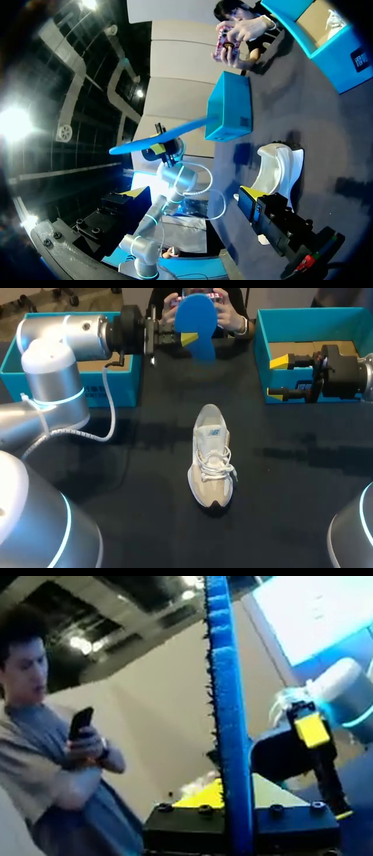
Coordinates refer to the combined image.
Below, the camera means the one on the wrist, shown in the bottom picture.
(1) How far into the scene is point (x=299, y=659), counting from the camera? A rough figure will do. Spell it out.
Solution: Seven feet.
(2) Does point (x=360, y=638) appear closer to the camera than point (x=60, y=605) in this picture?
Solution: Yes.
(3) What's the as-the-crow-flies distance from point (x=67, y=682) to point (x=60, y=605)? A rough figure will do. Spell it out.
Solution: Seven feet.
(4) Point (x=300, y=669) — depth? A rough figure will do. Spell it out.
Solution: Seven feet.
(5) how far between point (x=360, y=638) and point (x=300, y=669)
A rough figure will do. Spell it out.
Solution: Two feet.
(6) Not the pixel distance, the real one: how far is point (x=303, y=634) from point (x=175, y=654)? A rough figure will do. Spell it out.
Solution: Four feet.
